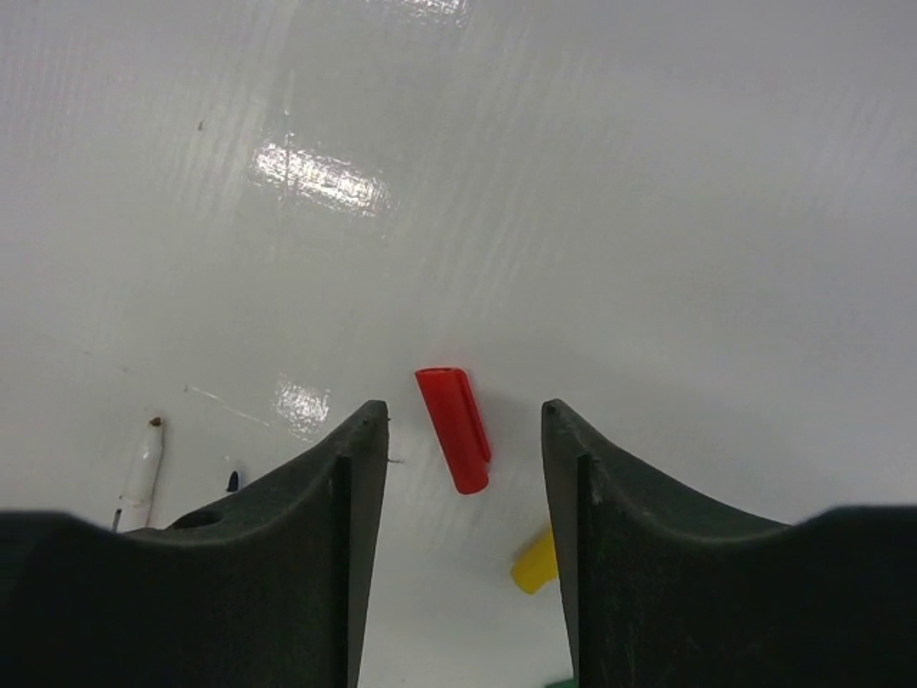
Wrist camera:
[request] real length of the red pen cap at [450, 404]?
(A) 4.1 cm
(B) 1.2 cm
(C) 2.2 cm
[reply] A
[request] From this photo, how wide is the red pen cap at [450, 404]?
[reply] 1.4 cm
